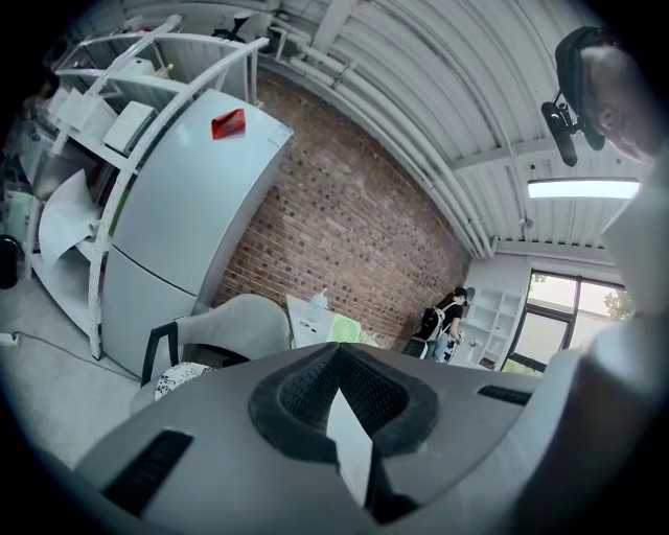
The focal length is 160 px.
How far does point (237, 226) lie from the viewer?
72.3 cm

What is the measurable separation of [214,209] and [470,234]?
2978 mm

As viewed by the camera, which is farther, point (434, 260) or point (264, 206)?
point (434, 260)

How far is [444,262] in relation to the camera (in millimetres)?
2184

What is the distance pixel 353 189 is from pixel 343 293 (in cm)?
100.1

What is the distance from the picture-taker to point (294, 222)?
124.4cm

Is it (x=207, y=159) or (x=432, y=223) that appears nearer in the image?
(x=207, y=159)

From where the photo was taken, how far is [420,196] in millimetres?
1799

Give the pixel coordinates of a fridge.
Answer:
[179,231]

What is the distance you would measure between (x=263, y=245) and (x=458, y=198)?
7.665 feet

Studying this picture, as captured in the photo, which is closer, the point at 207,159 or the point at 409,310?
the point at 207,159

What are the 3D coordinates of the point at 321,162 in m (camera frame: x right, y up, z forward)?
(-0.143, 0.918, 1.259)

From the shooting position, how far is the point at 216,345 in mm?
531

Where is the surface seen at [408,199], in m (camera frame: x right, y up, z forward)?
(0.840, 0.793, 1.714)

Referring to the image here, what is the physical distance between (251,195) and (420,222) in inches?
74.65

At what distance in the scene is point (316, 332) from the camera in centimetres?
71.5

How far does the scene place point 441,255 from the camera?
2124 mm

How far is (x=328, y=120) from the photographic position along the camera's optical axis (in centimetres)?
121.6
